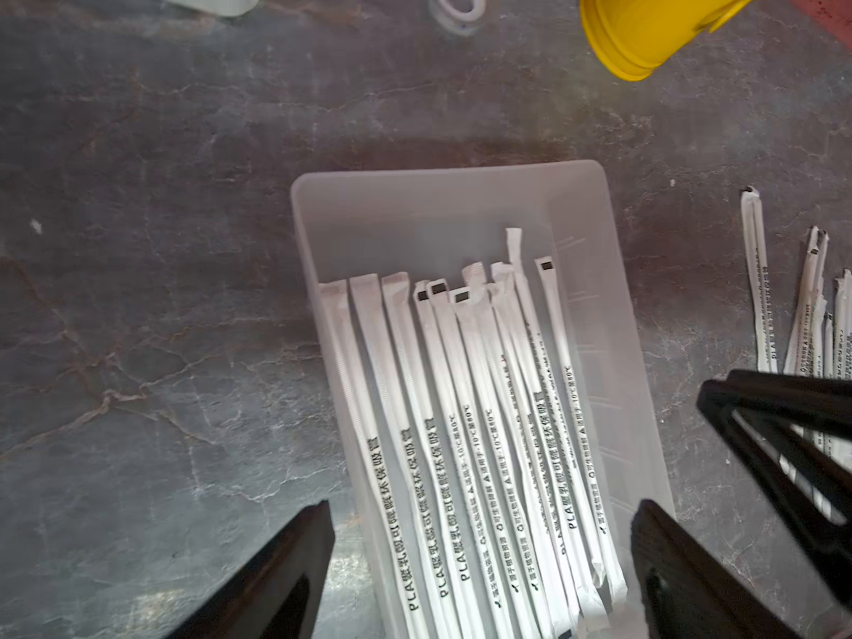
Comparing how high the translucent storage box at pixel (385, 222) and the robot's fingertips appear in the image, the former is higher.
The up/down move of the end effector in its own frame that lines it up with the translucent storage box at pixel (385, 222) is 38mm up.
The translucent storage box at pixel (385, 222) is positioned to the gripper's left.
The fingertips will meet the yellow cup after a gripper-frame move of 124mm right, 147mm up and 280mm forward.
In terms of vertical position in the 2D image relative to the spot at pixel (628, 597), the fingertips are further up.
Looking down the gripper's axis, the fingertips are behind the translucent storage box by 152mm.
